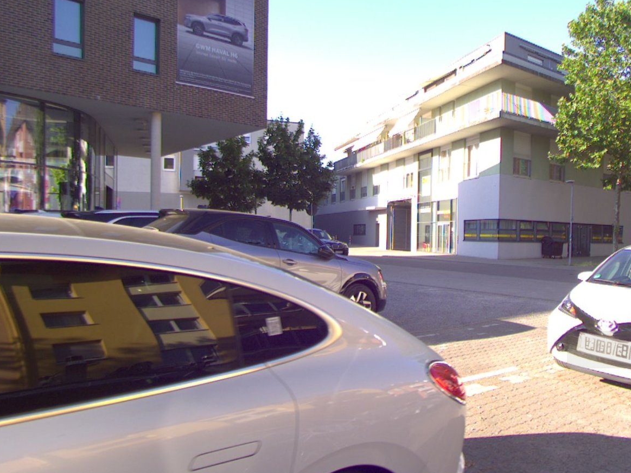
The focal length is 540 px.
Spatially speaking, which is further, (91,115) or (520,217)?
(520,217)

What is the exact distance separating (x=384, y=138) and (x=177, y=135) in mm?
24746

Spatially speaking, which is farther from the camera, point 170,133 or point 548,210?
point 548,210

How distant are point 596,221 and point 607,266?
1470 inches

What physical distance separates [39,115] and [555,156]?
24977mm

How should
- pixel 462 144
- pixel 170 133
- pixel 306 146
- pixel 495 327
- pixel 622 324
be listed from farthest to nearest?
pixel 462 144 > pixel 306 146 > pixel 170 133 > pixel 495 327 > pixel 622 324

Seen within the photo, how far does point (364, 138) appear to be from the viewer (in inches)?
2028

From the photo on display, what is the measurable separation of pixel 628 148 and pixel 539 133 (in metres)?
6.51

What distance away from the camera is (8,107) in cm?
2082

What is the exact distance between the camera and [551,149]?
29749 millimetres

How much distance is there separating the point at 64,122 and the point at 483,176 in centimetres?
2390

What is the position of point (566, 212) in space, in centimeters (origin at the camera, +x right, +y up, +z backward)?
(1771, 165, -3660)

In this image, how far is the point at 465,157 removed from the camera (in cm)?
3665

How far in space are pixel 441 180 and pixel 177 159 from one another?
80.1 feet

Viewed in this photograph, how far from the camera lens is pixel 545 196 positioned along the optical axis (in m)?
35.1

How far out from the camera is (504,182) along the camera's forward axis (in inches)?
1281

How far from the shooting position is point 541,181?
34845 mm

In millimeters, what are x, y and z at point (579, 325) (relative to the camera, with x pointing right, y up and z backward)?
(2726, -877, -5332)

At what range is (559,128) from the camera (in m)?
33.2

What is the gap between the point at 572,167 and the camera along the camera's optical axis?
121ft

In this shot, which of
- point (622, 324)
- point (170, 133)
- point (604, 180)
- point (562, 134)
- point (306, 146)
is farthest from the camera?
point (604, 180)

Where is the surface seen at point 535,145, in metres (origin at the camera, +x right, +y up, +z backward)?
(14.47, 5.75, -34.30)
